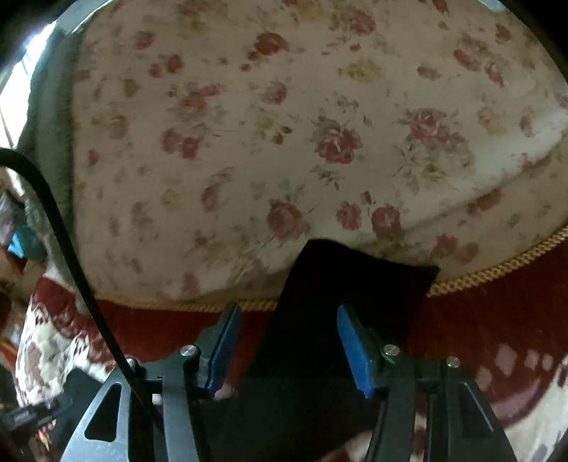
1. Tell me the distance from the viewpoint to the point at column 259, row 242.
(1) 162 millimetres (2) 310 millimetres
1
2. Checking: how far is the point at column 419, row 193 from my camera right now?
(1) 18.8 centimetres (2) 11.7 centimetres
2
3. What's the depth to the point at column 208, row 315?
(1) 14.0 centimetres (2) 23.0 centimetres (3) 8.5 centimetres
2
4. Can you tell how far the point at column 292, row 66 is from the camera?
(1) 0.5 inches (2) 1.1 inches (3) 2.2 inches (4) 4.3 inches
4
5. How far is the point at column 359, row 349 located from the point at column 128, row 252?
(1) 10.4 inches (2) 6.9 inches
1
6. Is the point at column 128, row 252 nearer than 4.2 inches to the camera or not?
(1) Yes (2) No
2
